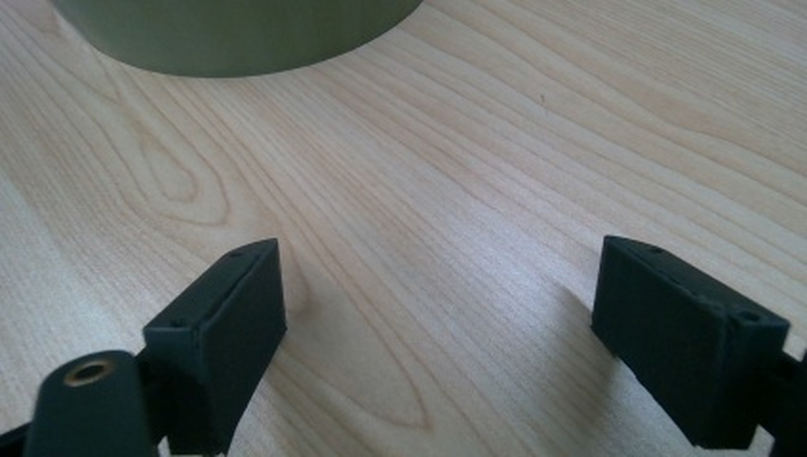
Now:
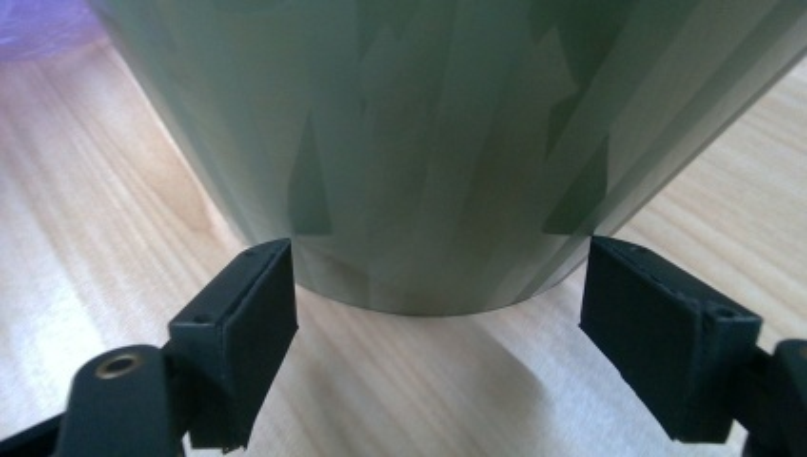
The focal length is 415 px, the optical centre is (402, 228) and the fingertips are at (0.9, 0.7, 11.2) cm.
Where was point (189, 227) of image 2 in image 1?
[39, 30]
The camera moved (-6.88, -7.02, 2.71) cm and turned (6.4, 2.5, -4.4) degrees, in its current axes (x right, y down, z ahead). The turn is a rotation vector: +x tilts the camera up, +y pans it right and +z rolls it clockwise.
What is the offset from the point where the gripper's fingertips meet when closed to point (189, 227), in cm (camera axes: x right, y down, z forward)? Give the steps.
In image 1: (39, 30)
Lens distortion: small
With the camera's turn undone = (39, 30) rotated by (-6.4, -2.5, 4.4) degrees = (40, 51)
Disparity in y = 51 - 227 = -176 px
Pixels from centre = 51 - 228 = -177 px
Depth = (focal length * move down - pixels from centre * move ahead) / disparity = (415 * (-7.02) - (-177) * 2.71) / (-176) = (-2913.3 - (-479.67)) / (-176) = -2433.63 / (-176) = 13.8 cm
Right of the camera = (x - centre x) * depth / focal length = (189 - 402) * 13.8 / 415 = -7.1 cm
Down from the camera = (y - centre y) * depth / focal length = (227 - 228) * 13.8 / 415 = 0.0 cm
Offset = (right, down, depth) - fingertips = (-7.1, 0.0, 13.8) - (0.9, 0.7, 11.2) = (-8.0, -0.7, 2.6) cm
If I closed now, would that point be between the fingertips? no
